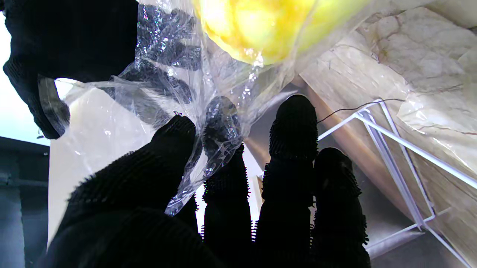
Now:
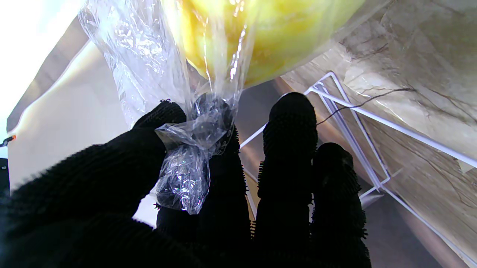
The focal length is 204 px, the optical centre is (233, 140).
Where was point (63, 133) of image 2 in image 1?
[100, 129]
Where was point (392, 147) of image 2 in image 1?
[444, 187]
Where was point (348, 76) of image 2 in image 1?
[404, 110]
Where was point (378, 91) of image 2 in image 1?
[440, 130]
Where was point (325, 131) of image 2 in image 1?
[362, 155]
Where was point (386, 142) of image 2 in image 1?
[437, 179]
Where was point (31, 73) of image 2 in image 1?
hidden
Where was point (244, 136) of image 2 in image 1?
hidden
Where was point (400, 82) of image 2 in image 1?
[470, 125]
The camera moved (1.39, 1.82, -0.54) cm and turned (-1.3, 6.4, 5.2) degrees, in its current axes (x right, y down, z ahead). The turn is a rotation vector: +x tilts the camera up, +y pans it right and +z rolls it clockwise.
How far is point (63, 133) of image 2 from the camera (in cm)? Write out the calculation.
Match in image 1: (100, 129)
Lens distortion: small
With the camera's turn undone = (100, 129) rotated by (1.3, -6.4, -5.2) degrees = (64, 137)
Disparity in y = 137 - 133 = 4 px, too small to triangulate
Depth ~ 76.0 cm
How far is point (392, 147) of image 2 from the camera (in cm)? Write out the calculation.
Match in image 1: (444, 187)
Lens distortion: small
With the camera's turn undone = (444, 187) rotated by (1.3, -6.4, -5.2) degrees = (404, 161)
Disparity in y = 161 - 147 = 14 px
Pixels from centre = 161 - 140 = 21 px
Depth = (focal length * move down - pixels from centre * move ahead) / disparity = (204 * 1.82 - 21 * (-0.54)) / 14 = (371.28 - (-11.34)) / 14 = 382.62 / 14 = 27.3 cm
